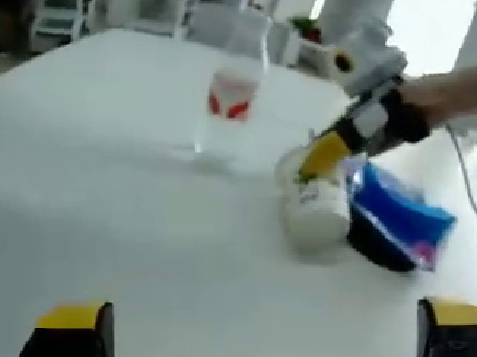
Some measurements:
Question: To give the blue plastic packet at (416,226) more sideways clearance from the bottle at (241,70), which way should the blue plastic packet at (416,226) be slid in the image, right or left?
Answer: right

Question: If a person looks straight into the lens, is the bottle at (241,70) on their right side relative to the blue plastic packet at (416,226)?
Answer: yes

